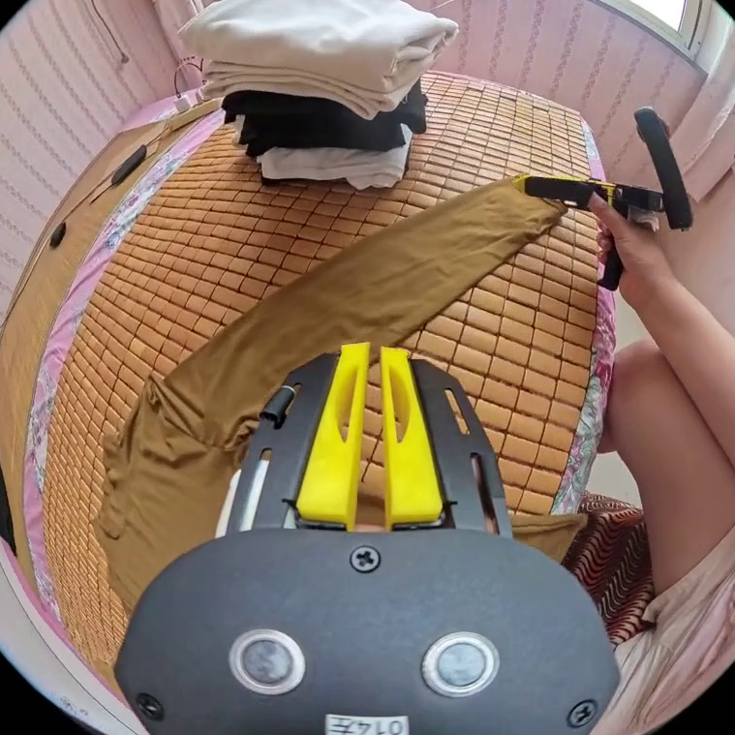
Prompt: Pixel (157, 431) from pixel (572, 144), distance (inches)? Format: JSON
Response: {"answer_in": 31.2}

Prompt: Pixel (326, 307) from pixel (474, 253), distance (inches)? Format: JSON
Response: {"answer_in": 6.9}

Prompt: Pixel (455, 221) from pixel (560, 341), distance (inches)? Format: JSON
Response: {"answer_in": 7.1}

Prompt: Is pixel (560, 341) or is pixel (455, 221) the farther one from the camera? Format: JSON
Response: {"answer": "pixel (455, 221)"}

